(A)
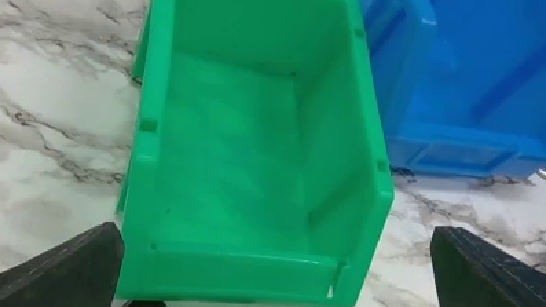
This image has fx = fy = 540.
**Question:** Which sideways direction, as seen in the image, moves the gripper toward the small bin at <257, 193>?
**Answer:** Left

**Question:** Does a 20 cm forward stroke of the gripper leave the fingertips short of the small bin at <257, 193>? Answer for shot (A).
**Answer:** No

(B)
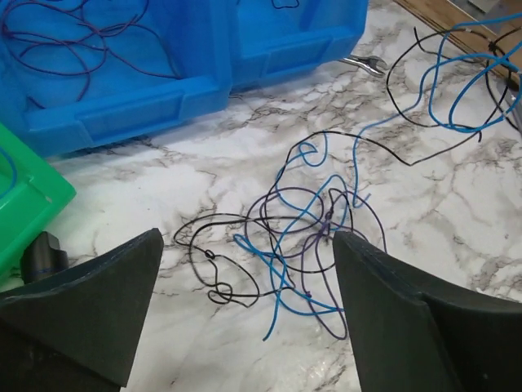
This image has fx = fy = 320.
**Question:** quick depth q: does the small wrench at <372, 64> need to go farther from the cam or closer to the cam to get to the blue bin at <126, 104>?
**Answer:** Closer

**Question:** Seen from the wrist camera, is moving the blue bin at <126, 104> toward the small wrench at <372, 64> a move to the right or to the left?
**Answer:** Right

